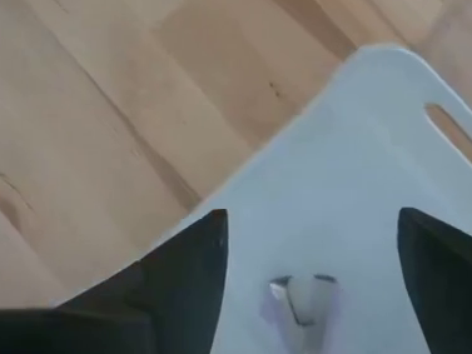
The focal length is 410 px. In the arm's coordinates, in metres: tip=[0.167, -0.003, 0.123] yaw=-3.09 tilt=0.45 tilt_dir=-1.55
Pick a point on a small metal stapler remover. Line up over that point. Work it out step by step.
Small metal stapler remover: at (303, 299)
Spot straight below the gripper: (292, 207)
Offset right in the picture ≈ 0.006 m
Offset up in the picture ≈ -0.052 m
Picture right, in the arm's axes = (cos(yaw), sin(yaw)) = (cos(-3.09), sin(-3.09)) = (-0.999, -0.052)
Picture up, in the arm's axes = (-sin(yaw), cos(yaw)) = (0.052, -0.999)
Move = offset right × picture right + offset up × picture up = 0.006 × (-0.999, -0.052) + (-0.052) × (0.052, -0.999) = (-0.009, 0.052) m
Target = tip + move = (0.167, -0.003) + (-0.009, 0.052) = (0.158, 0.049) m
Length of the move = √((-0.009)² + 0.052²) = 0.053 m
Lined up to begin with (within 0.02 m)? 0.053 ≥ 0.02, so no
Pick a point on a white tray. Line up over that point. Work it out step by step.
White tray: at (407, 166)
Spot straight below the gripper: (292, 207)
Offset right in the picture ≈ 0.066 m
Offset up in the picture ≈ 0.024 m
Picture right, in the arm's axes = (cos(yaw), sin(yaw)) = (cos(-3.09), sin(-3.09)) = (-0.999, -0.052)
Picture up, in the arm's axes = (-sin(yaw), cos(yaw)) = (0.052, -0.999)
Move = offset right × picture right + offset up × picture up = 0.066 × (-0.999, -0.052) + 0.024 × (0.052, -0.999) = (-0.065, -0.027) m
Target = tip + move = (0.167, -0.003) + (-0.065, -0.027) = (0.102, -0.030) m
Length of the move = √((-0.065)² + (-0.027)²) = 0.070 m
Lined up to begin with (within 0.02 m)? 0.070 ≥ 0.02, so no
